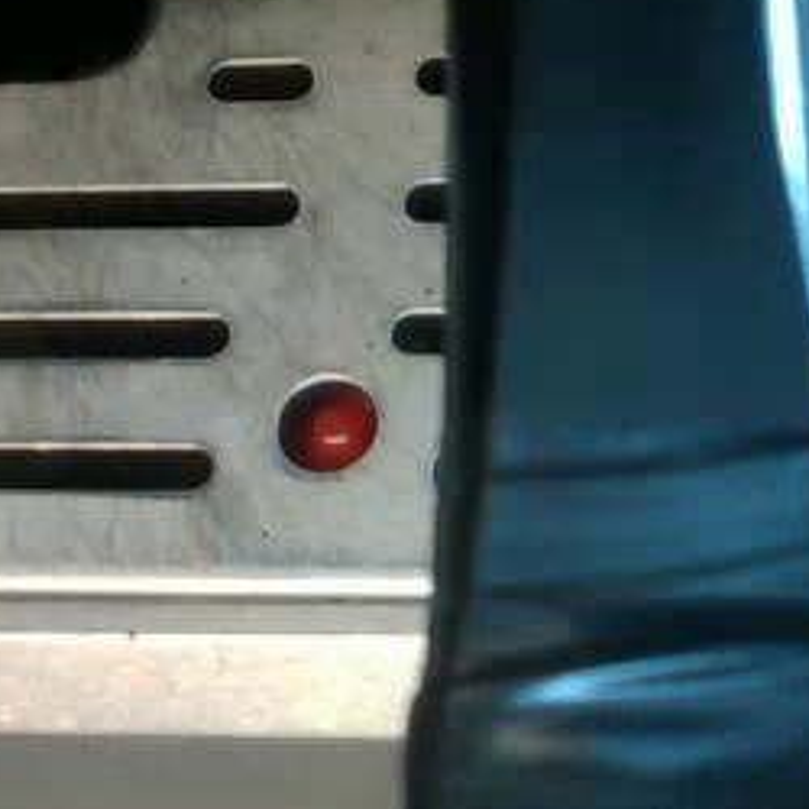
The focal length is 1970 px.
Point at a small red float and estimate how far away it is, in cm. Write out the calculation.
Location: (328, 428)
Edge pixels: (276, 425), (376, 425)
Size in the image = 376 − 276 = 100 px
Physical size ≈ 1.1 cm
Depth = focal length × physical size / size in the image = 1970 × 1.1 / 100 = 21.7 cm
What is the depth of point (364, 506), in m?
0.208
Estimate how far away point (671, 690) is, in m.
0.090
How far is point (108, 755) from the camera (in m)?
0.213
